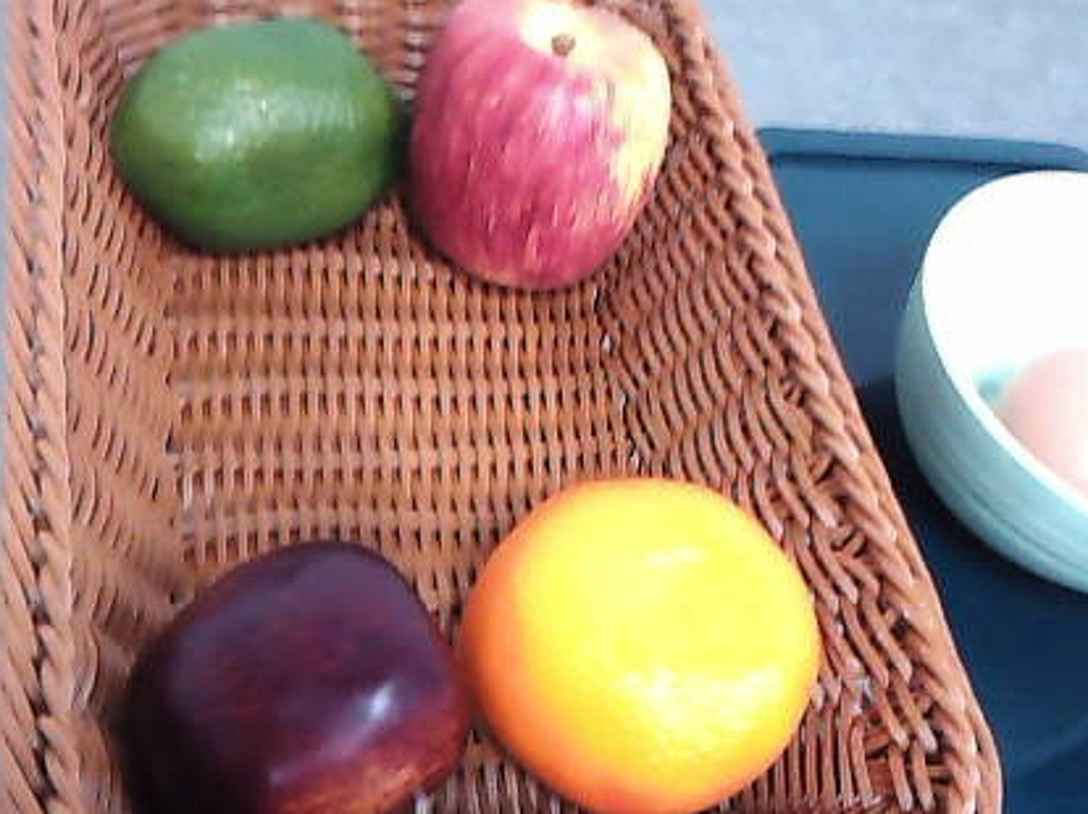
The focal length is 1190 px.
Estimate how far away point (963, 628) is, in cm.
34.4
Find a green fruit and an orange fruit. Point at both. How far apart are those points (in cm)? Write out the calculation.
Green fruit: pixel (258, 129), depth ≈ 30.7 cm
Orange fruit: pixel (639, 628), depth ≈ 24.3 cm
Gap across the image ≈ 15.4 cm
Depth gap = 30.7 - 24.3 = 6.4 cm
Total distance = √(gap across the image² + depth gap²) = √(15.4² + 6.4²) = 16.7 cm
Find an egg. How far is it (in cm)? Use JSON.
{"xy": [1084, 400], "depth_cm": 36.8}
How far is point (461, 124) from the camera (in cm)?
31.3
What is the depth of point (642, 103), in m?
0.32
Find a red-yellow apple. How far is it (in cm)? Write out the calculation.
Pixel: (545, 95)
Edges: (417, 118), (659, 166)
Size in pixels = √((659 - 417)² + (166 - 118)²) = 247 px
Actual size ≈ 6.7 cm
Depth = focal length × actual size / size in pixels = 1190 × 6.7 / 247 = 32.3 cm
